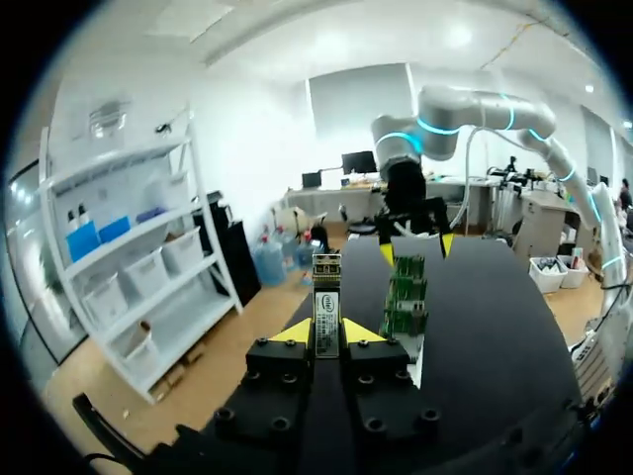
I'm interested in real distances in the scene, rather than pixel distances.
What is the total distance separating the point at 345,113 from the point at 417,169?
3058mm

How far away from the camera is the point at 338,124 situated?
9.421ft

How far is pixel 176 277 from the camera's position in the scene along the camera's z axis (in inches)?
43.31

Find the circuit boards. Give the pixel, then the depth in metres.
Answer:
[404, 296], 0.324 metres

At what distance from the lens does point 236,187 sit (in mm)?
2169

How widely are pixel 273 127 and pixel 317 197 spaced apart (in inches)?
55.66

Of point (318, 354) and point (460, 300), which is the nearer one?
point (318, 354)

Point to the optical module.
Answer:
(326, 296)

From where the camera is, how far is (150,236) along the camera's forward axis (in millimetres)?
1239

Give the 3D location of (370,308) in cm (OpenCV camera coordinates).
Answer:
(10.7, 16.0, 48.0)

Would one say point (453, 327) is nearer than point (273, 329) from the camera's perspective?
Yes

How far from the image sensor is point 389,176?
0.351 metres

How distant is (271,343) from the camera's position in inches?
3.25

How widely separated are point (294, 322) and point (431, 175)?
2.665m

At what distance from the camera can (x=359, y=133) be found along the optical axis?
2.816 m

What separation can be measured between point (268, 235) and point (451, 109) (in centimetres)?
217.7

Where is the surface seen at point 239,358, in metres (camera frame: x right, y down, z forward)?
(-0.587, 0.791, 1.166)

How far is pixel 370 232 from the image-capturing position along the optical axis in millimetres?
2143

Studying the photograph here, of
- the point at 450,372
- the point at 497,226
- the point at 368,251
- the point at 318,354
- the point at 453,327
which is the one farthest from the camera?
the point at 497,226
